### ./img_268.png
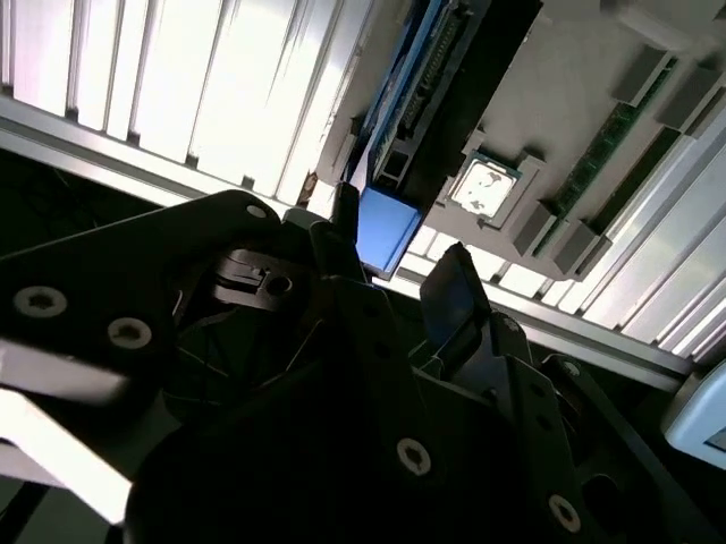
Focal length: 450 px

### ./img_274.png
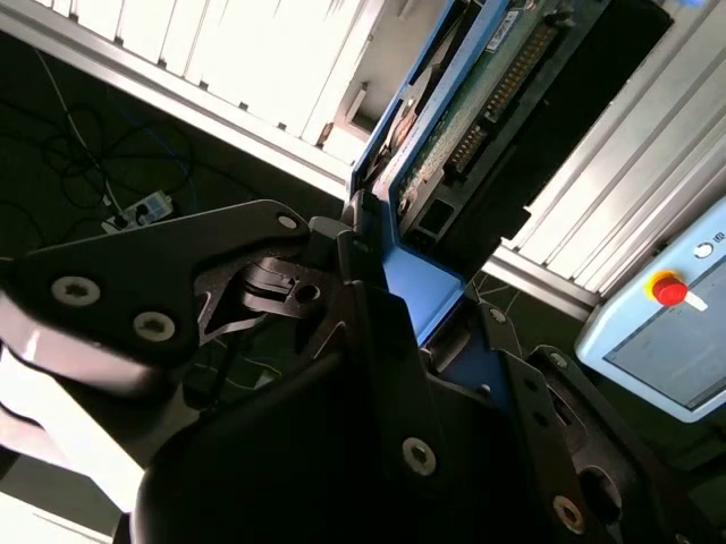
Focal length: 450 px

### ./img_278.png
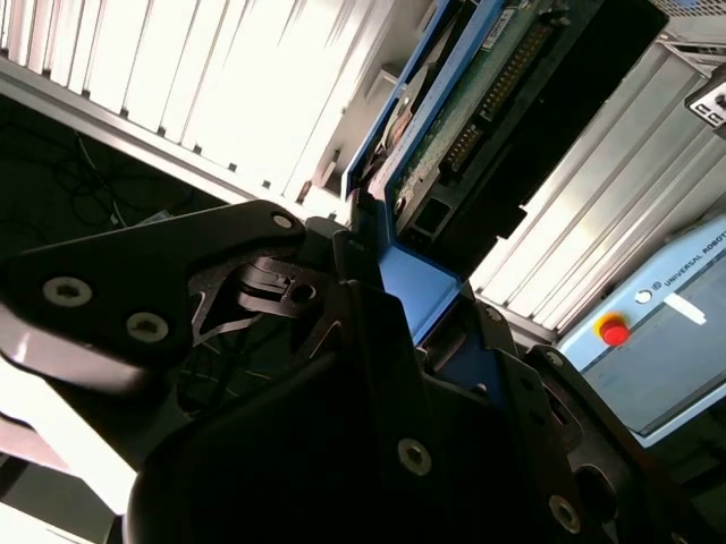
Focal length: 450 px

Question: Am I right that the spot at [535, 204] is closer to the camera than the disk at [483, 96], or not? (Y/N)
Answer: N

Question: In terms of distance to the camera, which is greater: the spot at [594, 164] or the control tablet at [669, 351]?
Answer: control tablet at [669, 351]

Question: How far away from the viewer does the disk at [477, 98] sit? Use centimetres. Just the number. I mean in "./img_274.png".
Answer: 12

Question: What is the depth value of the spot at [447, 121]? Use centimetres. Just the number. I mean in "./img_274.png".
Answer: 14

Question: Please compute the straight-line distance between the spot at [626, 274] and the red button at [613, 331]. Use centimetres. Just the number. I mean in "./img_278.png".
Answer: 7

